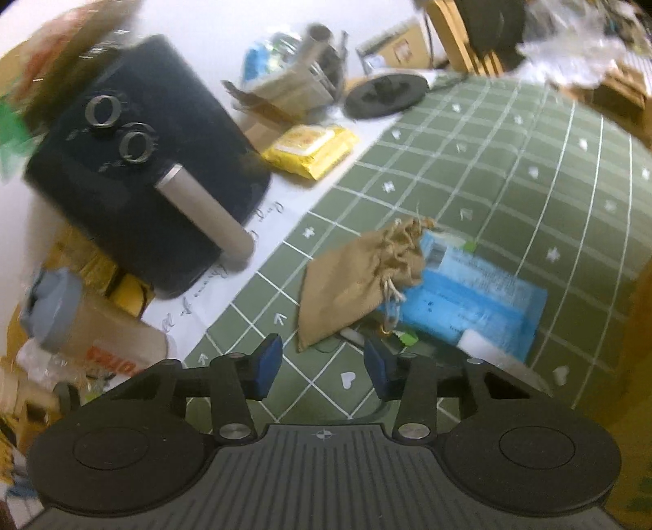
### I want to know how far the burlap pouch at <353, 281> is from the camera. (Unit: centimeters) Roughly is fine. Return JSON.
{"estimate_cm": 24}

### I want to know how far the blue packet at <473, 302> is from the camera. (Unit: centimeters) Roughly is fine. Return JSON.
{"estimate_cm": 21}

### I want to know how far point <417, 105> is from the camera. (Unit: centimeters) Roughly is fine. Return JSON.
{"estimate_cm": 41}

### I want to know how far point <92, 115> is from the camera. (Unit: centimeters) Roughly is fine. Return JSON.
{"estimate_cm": 20}

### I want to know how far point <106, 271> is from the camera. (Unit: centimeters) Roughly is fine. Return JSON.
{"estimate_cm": 49}

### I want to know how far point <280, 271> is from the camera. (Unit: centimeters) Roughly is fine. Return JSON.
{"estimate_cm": 34}

